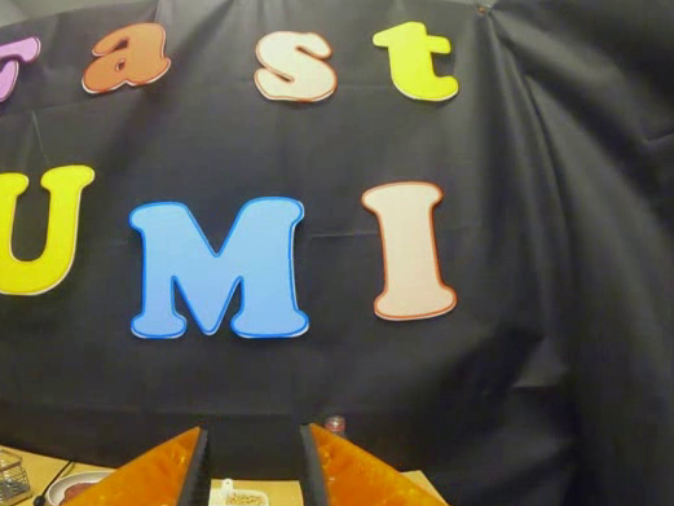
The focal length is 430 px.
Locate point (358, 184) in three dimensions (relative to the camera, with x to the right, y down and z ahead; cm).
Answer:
(4.8, -15.6, 83.1)

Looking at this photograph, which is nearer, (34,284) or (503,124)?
(34,284)

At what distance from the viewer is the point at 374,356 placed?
0.783 meters

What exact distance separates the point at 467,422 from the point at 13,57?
4.979ft

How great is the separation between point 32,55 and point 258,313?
97.9 cm

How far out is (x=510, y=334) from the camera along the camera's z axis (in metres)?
0.796

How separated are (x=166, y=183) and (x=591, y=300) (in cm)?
87.9

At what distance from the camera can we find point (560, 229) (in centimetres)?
76.2

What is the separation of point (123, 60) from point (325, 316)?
33.27 inches

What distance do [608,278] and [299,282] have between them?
1.940 feet

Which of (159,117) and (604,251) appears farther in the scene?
(159,117)

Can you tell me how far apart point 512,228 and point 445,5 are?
73.7 cm

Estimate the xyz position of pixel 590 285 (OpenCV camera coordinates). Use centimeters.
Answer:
(48.3, 6.4, 67.4)

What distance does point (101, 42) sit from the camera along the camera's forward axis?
2.700ft

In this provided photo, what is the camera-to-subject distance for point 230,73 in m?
0.850

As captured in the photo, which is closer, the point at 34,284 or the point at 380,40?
the point at 34,284

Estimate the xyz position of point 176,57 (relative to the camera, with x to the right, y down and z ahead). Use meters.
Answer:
(-0.361, -0.541, 0.845)

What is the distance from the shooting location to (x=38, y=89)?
2.533 ft

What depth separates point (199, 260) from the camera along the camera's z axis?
772mm

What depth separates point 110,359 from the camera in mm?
723

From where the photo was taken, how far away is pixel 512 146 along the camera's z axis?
854mm
